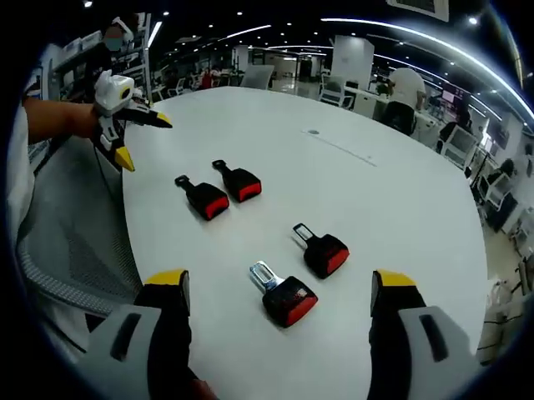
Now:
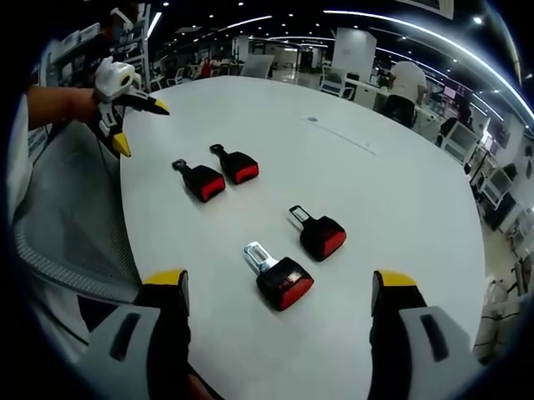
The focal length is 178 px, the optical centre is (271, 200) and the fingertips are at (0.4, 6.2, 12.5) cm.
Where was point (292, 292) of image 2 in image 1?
[297, 309]
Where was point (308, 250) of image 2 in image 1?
[312, 268]
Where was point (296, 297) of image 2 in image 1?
[301, 314]
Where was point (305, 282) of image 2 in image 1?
[310, 300]
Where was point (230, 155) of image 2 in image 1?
[233, 172]
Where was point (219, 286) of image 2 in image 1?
[225, 304]
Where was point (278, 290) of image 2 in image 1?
[283, 308]
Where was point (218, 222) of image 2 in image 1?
[222, 240]
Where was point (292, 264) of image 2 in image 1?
[297, 283]
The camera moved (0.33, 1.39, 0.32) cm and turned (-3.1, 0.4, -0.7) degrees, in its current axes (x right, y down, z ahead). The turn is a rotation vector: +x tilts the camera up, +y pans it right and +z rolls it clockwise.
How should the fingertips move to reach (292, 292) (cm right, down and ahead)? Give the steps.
Same point in image 1: (297, 309)
Lens distortion: too large to triangulate
Depth by eye ≈ 16.8 cm
Right of the camera ≈ 2.2 cm
Down from the camera ≈ 9.6 cm
From the fingertips = (right, down, depth) - fingertips = (2.2, 9.6, 16.8) - (0.4, 6.2, 12.5) = (1.8, 3.4, 4.3) cm
If I closed now, would that point be between the fingertips? no
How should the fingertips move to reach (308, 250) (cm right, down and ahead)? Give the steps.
Same point in image 1: (312, 268)
Lens distortion: small
With the camera's turn undone = (312, 268) rotated by (3.1, -0.4, 0.7) degrees = (309, 258)
Disparity in y = 258 - 250 = 8 px, too small to triangulate
Depth by eye ≈ 22.7 cm
Right of the camera ≈ 4.9 cm
Down from the camera ≈ 6.7 cm
From the fingertips = (right, down, depth) - fingertips = (4.9, 6.7, 22.7) - (0.4, 6.2, 12.5) = (4.5, 0.5, 10.2) cm
If I closed now, would that point be between the fingertips? no
